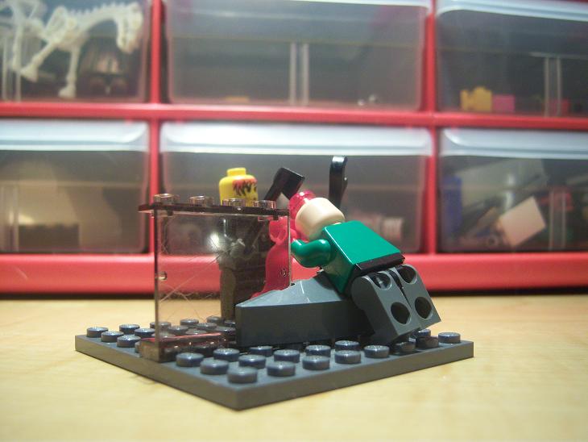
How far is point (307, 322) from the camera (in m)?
0.116
